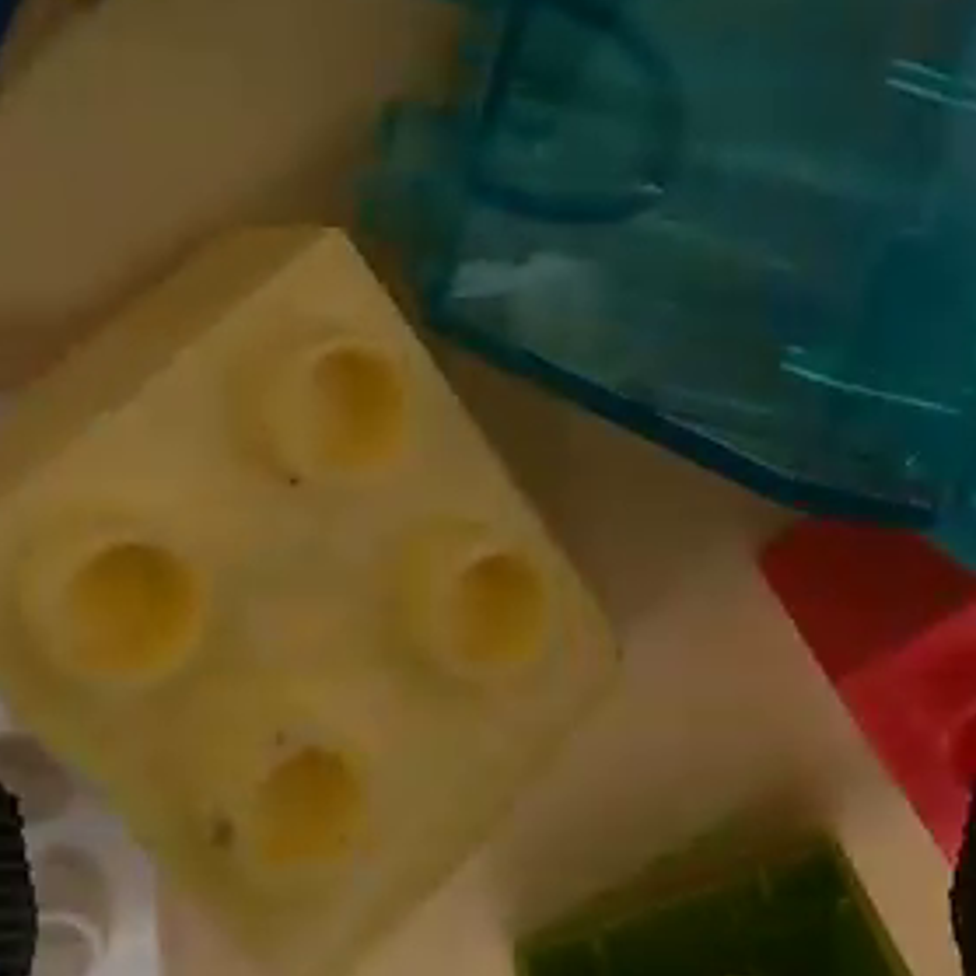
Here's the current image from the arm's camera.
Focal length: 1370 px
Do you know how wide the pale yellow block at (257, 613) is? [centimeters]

Maybe 4.4 centimeters.

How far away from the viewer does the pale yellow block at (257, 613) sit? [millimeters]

Roughly 87 millimeters.

